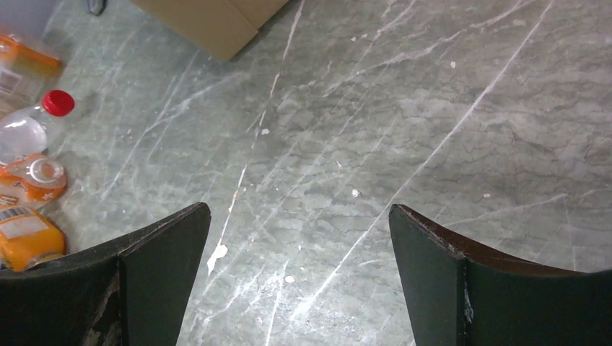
- the red cap @ [58, 101] sideways distance from gripper (cm): 33 left
- camera depth of the red cap @ [58, 101] (cm): 40
